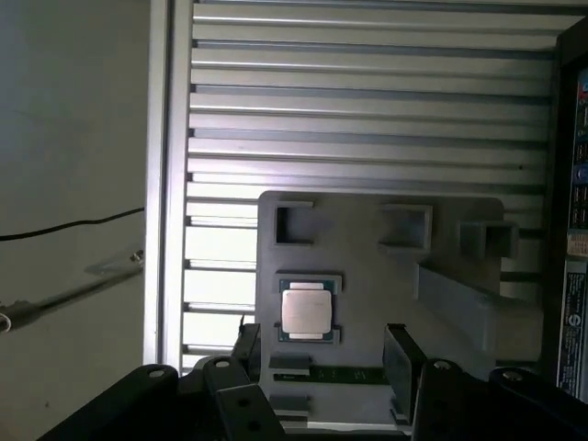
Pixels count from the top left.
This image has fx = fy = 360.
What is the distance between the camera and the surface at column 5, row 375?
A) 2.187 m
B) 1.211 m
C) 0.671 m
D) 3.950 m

B)

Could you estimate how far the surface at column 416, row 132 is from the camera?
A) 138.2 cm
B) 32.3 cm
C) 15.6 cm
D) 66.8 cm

B)

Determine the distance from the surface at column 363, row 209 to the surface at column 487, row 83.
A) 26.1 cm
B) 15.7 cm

B)

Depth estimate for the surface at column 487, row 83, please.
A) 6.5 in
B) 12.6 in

B)

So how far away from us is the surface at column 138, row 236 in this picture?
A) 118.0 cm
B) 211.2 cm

A)

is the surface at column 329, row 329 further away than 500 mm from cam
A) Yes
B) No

B)

